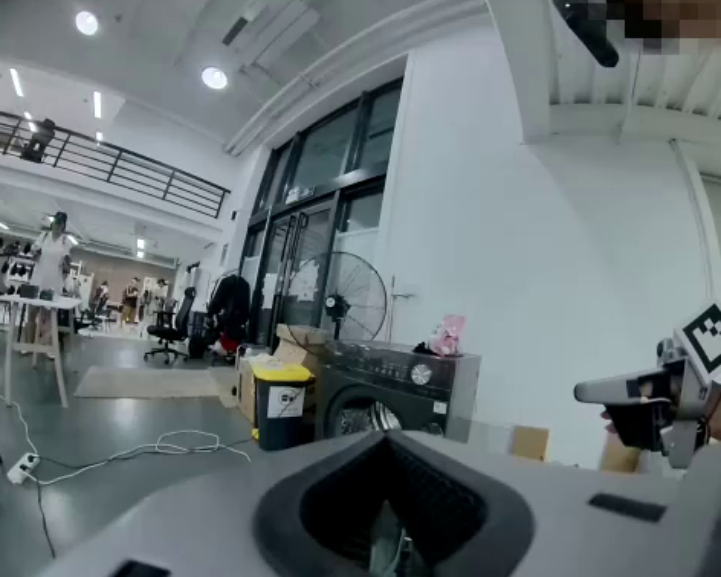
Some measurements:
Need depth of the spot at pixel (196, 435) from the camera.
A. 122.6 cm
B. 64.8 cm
A
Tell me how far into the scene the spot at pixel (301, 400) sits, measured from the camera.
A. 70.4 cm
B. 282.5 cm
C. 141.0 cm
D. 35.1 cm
C
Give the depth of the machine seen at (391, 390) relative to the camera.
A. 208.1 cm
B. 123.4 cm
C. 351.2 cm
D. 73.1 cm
D
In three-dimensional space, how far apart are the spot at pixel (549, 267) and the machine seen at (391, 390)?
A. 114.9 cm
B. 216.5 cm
A
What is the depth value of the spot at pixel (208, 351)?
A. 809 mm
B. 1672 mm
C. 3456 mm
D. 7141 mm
C
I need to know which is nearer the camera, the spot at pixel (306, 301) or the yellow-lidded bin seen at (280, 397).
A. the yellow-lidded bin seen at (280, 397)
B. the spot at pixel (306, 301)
A
